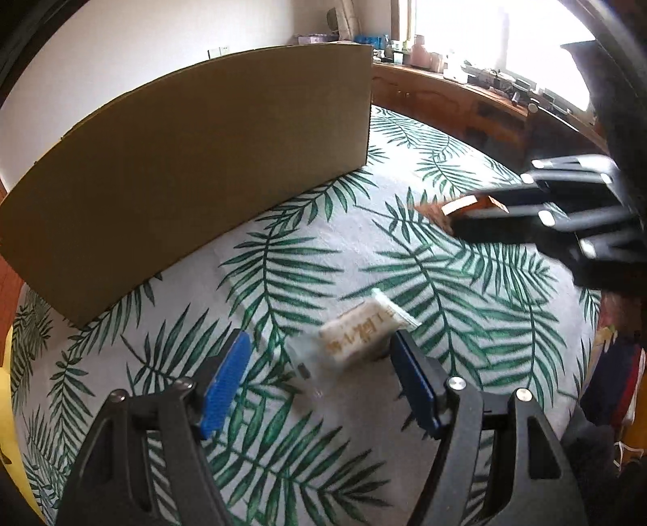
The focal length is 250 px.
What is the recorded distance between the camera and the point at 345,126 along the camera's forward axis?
0.592 ft

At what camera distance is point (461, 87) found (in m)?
0.79

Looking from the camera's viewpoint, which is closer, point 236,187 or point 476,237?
point 476,237

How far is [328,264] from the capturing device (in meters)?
0.16

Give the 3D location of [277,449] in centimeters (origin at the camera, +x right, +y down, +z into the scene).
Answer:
(-2.1, 8.6, 9.4)

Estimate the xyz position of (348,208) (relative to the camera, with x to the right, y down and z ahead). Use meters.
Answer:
(0.022, -0.048, 0.194)

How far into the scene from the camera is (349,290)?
0.485 ft

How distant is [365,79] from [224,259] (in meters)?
0.18

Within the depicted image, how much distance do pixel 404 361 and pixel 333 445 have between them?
0.05 meters

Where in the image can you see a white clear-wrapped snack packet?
(360, 332)

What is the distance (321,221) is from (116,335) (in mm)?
178

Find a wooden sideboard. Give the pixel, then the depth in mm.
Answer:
(465, 105), 842 mm

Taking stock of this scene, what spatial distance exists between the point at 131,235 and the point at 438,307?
7.83 inches

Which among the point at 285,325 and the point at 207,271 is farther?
the point at 207,271

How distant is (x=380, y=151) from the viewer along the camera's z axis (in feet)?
0.84

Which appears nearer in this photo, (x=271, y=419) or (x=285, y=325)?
(x=271, y=419)

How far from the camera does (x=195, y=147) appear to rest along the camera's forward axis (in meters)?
0.12

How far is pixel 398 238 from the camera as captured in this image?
173mm

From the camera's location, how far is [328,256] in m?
0.16
